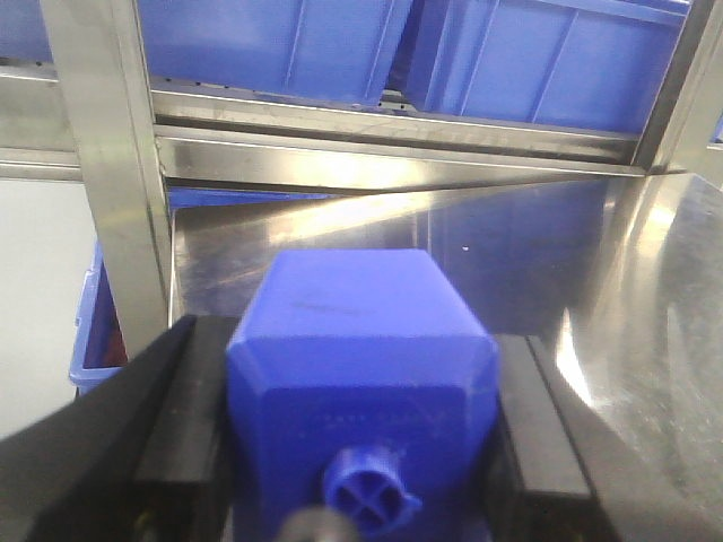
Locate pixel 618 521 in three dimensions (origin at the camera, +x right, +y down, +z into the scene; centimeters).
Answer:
(3.0, 3.1, 6.3)

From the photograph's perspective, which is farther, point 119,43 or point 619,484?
point 119,43

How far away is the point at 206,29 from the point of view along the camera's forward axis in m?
0.559

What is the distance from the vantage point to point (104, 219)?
509 millimetres

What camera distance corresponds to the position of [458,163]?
60.1cm

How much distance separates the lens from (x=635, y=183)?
65.6 cm

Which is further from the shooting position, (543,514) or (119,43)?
(119,43)

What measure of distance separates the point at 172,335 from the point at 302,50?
54.6 centimetres

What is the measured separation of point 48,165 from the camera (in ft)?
1.669

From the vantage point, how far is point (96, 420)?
0.249ft

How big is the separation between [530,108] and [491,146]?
0.233 ft

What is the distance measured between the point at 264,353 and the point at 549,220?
20.89 inches

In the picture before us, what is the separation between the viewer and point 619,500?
0.067 metres

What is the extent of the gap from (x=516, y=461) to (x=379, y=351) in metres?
0.024

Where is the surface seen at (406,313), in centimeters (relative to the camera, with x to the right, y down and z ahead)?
(1.0, 1.2, 9.7)

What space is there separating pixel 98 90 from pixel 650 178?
23.61 inches

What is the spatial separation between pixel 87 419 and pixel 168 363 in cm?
1.9

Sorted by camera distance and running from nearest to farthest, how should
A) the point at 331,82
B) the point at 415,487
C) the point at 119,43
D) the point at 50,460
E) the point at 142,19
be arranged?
the point at 50,460 → the point at 415,487 → the point at 119,43 → the point at 142,19 → the point at 331,82

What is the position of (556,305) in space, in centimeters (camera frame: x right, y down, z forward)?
(16.7, 4.9, 45.0)

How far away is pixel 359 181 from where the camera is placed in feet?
1.887

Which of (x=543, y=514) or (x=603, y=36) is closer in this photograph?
(x=543, y=514)

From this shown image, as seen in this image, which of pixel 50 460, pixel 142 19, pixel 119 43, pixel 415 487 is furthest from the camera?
pixel 142 19

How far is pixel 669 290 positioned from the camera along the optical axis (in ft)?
1.565
